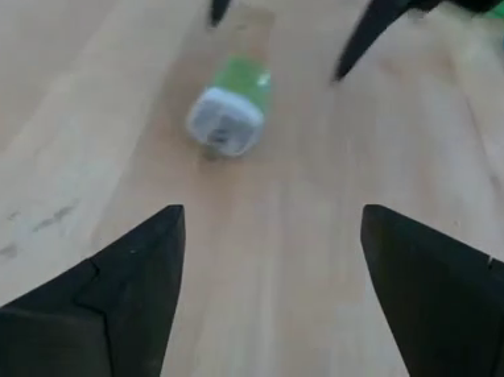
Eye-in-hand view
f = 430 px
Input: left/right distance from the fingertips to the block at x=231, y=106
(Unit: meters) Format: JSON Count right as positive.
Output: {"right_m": -0.010}
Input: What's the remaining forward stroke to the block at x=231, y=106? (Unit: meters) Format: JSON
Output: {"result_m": 0.069}
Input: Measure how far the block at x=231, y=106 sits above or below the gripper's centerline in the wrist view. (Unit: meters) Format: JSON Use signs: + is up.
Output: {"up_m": 0.011}
